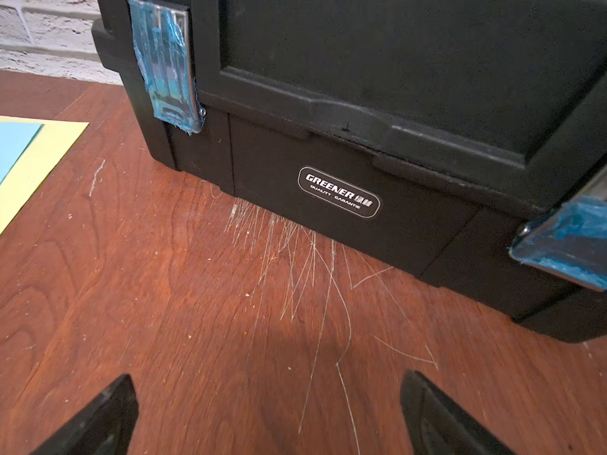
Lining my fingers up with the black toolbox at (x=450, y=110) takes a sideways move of 86 millimeters right.
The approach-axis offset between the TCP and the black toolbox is 81 millimeters.
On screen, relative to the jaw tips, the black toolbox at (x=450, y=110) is higher.
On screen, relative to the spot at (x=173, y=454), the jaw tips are higher.
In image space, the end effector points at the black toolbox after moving up.
